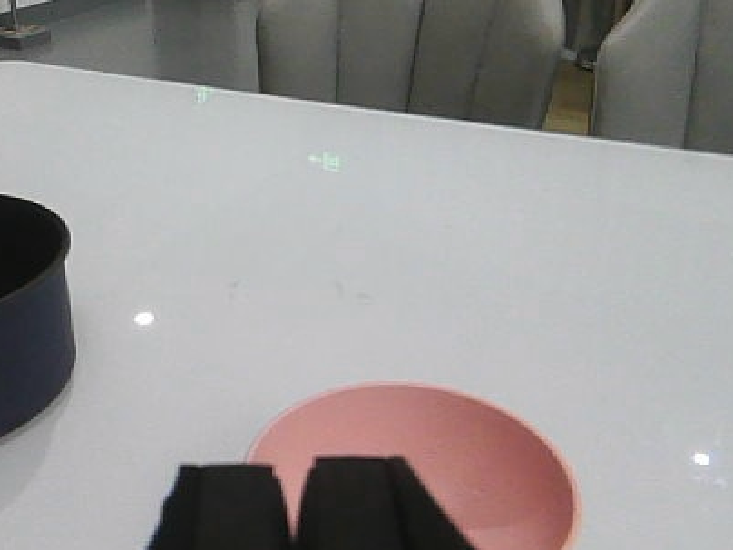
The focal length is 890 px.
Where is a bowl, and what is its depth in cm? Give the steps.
Pixel: (492, 472)
Edge pixels: (269, 425), (577, 520)
Apparent span = √((577 - 269)² + (520 - 425)²) = 322 px
Actual span ≈ 13.3 cm
Depth = focal length · actual span / apparent span = 890 · 13.3 / 322 = 36.8 cm
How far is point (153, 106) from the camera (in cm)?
100.3
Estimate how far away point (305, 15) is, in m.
1.42
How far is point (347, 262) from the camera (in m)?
0.66
